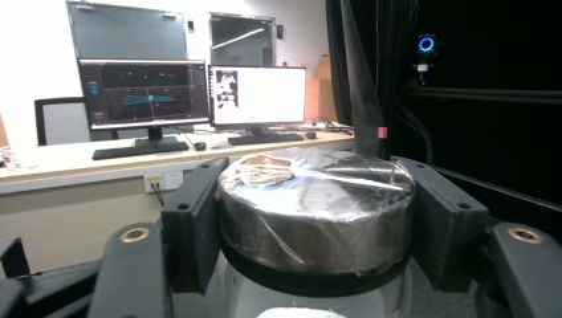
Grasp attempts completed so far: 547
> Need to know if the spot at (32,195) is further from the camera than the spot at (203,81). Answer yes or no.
no
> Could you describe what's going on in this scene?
A dark gripper is positioned around a shiny, round, silver-topped object in the foreground. Behind it is a long desk with two monitors, keyboards and a mouse against a pale wall. Black curtains and a device with a glowing blue ring fill the right side.
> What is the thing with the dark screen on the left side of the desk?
It's a computer monitor.
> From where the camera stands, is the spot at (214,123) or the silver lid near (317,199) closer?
the silver lid near (317,199)
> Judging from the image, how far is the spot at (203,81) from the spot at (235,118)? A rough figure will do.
0.3 m
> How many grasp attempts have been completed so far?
547 grasp attempts have been completed so far.
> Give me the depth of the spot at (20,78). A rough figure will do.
2.8 m
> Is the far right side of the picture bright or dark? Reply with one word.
Dark
